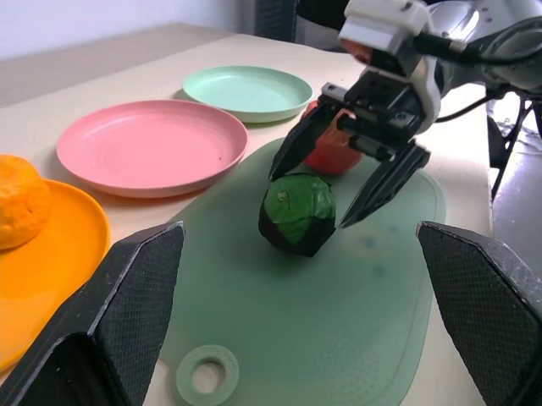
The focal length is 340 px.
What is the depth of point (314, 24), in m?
0.869
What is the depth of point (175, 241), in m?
0.091
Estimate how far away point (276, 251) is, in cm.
26.2
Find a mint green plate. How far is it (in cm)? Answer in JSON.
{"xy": [258, 95], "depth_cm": 51.8}
